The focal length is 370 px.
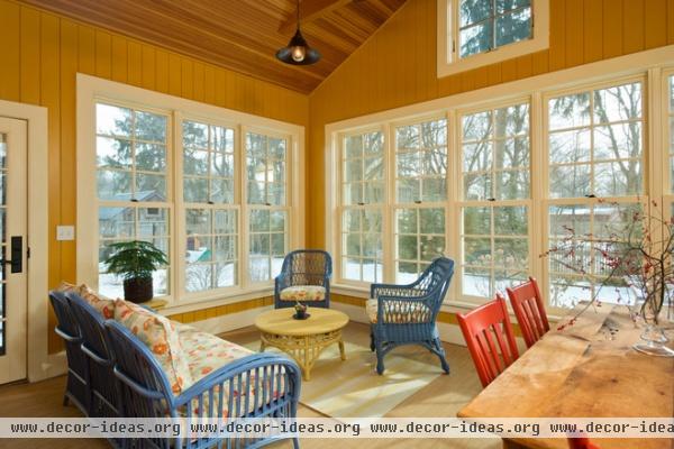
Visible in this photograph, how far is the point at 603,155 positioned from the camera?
10.3ft

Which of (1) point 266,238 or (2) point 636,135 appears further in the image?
(1) point 266,238

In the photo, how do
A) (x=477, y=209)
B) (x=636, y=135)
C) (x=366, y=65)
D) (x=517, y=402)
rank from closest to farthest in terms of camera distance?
(x=517, y=402) → (x=636, y=135) → (x=477, y=209) → (x=366, y=65)

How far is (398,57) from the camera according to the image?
4281 mm

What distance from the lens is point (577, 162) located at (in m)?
3.25

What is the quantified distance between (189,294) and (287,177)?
2.00m

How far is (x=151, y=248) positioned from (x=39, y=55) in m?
1.82

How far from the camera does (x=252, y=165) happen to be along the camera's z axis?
4.67 metres

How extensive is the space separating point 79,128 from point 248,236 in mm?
2053

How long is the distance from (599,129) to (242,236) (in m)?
3.82

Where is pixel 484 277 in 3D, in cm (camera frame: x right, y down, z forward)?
(153, 55, 378)

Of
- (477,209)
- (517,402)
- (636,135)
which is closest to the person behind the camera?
(517,402)

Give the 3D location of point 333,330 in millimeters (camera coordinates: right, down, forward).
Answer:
(-32, 870, 2994)

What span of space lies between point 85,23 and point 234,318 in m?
3.29

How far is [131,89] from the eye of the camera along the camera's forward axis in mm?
3525

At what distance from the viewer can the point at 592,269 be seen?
3.20 meters

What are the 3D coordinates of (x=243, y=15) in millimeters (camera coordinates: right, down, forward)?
(-959, -2141, 3732)

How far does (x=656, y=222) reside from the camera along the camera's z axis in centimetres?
286

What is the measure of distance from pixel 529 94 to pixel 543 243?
140cm

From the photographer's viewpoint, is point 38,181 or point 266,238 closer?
point 38,181

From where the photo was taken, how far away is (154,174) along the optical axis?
3791 millimetres

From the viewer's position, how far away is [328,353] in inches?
139

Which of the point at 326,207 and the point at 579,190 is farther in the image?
the point at 326,207
